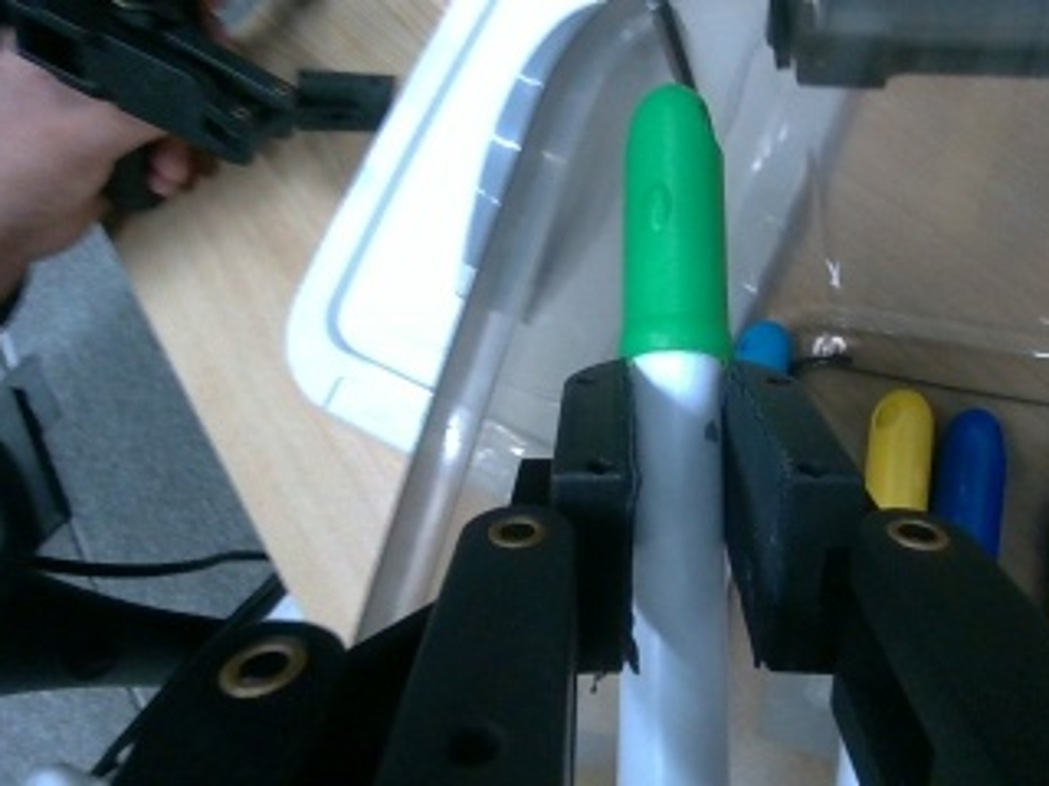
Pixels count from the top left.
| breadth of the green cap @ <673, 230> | 1.7 centimetres |
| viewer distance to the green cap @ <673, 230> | 11.2 centimetres |
